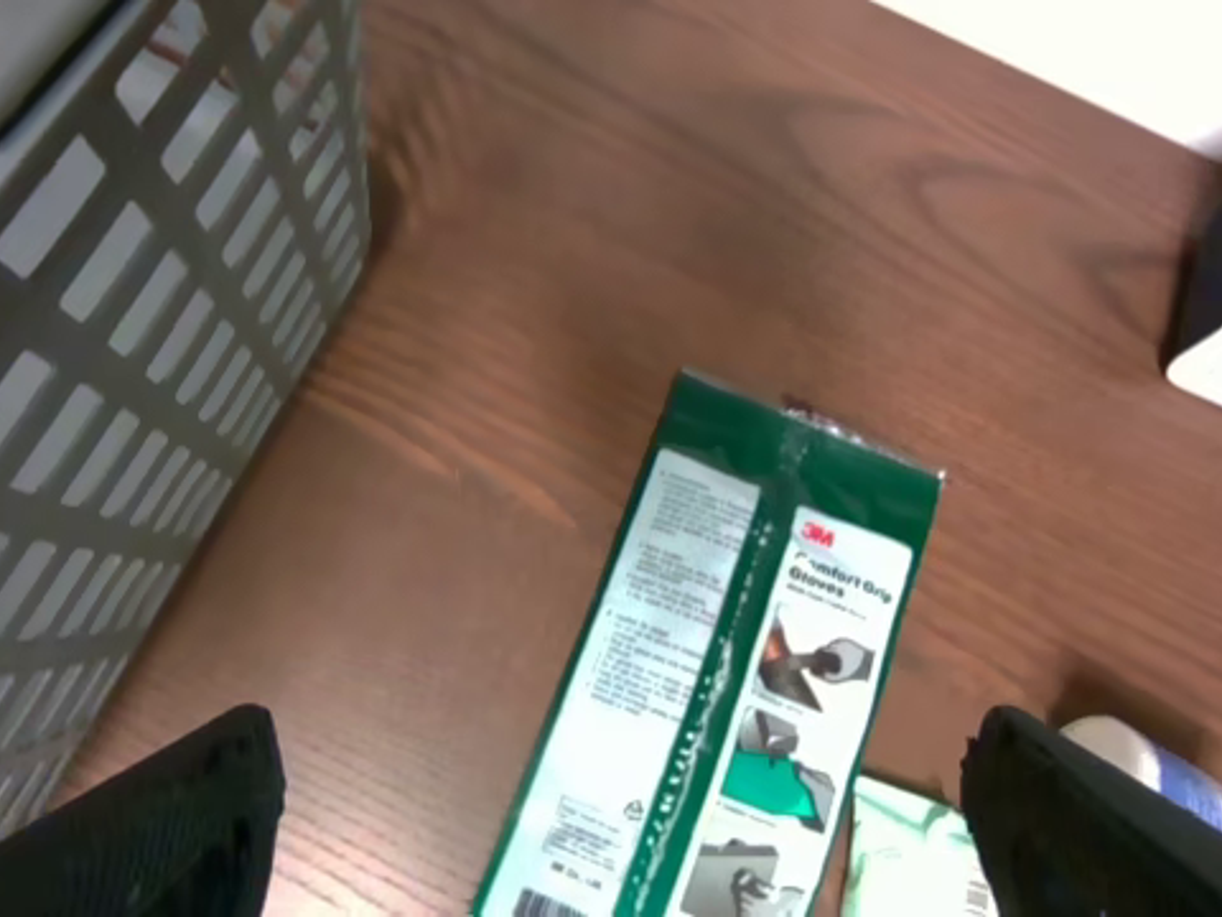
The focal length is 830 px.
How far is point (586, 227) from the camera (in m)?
0.419
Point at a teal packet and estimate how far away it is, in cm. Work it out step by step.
Pixel: (675, 813)
Edges: (580, 640), (861, 747)
Span in the image = sqrt((861 - 580)^2 + (747 - 640)^2) = 301 px
Actual span ≈ 13.4 cm
Depth = focal length * actual span / span in the image = 830 * 13.4 / 301 = 37.0 cm
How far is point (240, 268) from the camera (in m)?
0.231
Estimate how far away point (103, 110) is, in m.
0.146
